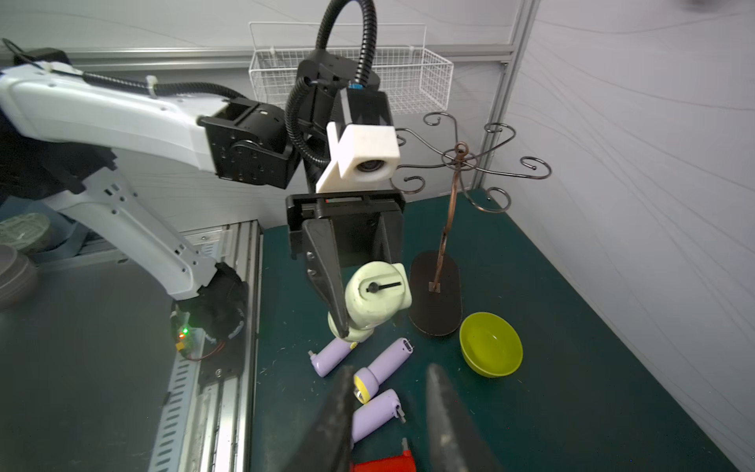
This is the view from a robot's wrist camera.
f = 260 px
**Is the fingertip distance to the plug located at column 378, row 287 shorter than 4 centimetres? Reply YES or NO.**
NO

